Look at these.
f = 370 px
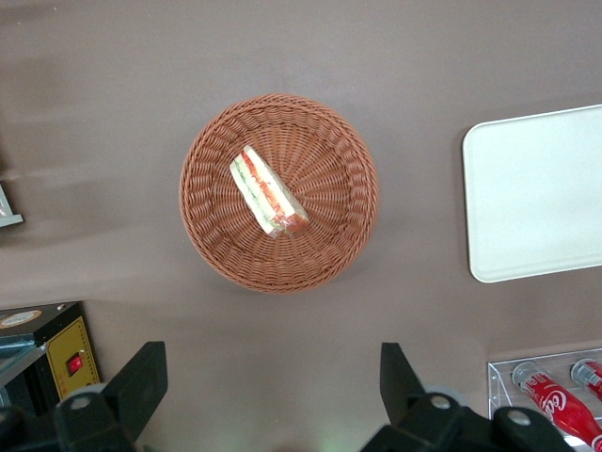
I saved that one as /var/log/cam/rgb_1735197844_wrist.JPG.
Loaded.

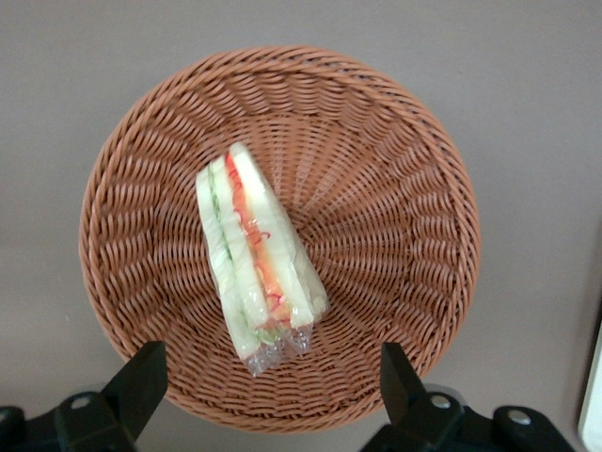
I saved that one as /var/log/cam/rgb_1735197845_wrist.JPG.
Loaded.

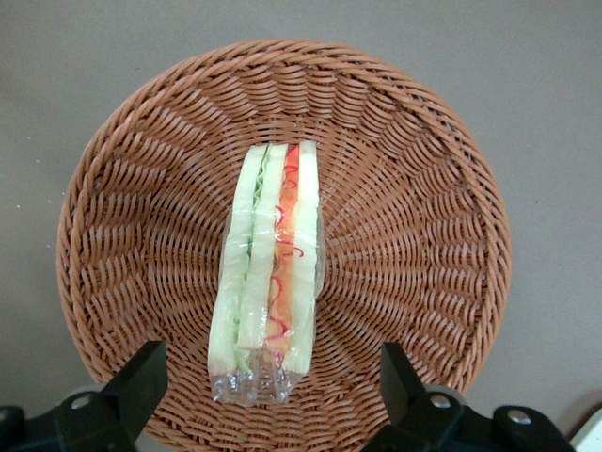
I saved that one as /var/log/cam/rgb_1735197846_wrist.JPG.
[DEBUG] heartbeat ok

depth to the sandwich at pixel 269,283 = 18 cm.
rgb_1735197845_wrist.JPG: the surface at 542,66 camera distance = 29 cm.
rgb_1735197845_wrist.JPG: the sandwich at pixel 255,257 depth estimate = 22 cm.
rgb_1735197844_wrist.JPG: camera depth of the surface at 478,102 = 57 cm.
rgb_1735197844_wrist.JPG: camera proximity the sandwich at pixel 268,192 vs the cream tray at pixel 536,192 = The sandwich.
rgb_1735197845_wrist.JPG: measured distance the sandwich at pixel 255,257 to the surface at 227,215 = 4 cm.
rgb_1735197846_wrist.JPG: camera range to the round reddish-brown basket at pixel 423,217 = 28 cm.
